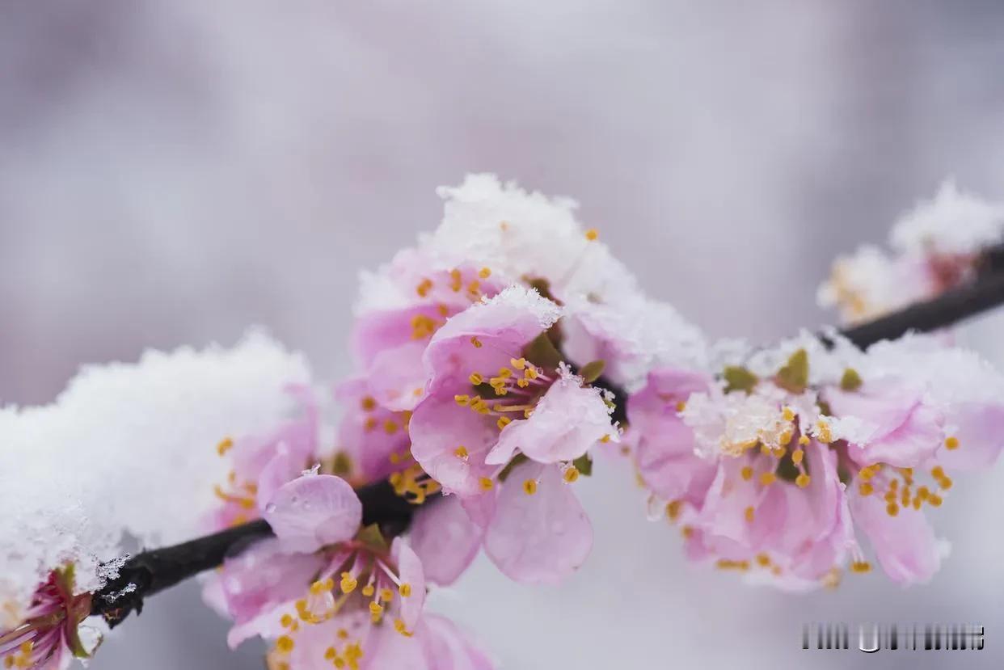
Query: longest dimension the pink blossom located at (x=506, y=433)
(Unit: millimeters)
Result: 24 millimeters
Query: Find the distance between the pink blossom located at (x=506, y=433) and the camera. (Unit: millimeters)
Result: 93 millimeters
